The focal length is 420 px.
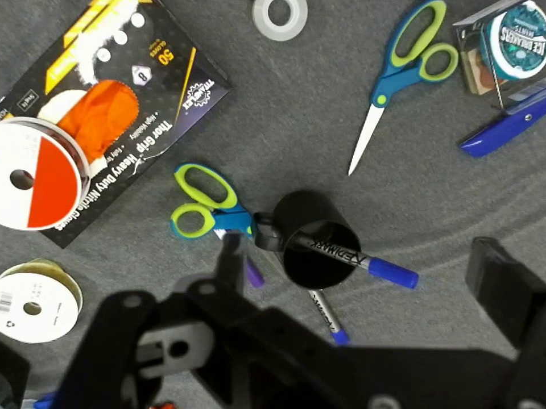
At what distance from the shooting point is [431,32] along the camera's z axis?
44.5 cm

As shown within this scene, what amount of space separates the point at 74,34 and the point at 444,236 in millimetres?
492

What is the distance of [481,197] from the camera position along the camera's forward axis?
551mm

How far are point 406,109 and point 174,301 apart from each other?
0.436 m

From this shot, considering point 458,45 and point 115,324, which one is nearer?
point 115,324

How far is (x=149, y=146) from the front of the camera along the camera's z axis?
0.411m

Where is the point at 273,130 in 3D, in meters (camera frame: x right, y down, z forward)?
(0.000, -0.084, 0.479)

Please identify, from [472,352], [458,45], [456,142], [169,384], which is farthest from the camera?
[169,384]

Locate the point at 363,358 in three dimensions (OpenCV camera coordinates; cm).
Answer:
(1.8, 3.1, 8.4)

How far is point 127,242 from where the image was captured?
0.512 metres

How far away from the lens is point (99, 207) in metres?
0.429

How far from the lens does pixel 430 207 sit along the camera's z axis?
1.788ft

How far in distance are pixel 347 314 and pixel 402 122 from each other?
286 millimetres

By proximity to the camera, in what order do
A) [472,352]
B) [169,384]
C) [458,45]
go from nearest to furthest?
1. [472,352]
2. [458,45]
3. [169,384]

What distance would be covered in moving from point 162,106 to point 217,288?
1.038ft

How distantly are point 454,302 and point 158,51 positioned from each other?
0.534m

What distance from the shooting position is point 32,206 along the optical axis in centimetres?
39.2

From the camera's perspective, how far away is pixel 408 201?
537 millimetres

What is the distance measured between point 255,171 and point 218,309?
394mm

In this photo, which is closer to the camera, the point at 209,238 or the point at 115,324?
the point at 115,324

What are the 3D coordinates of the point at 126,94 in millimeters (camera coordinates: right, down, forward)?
(-134, -102, 388)

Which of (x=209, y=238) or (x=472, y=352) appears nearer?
(x=472, y=352)

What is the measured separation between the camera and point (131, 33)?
370 millimetres
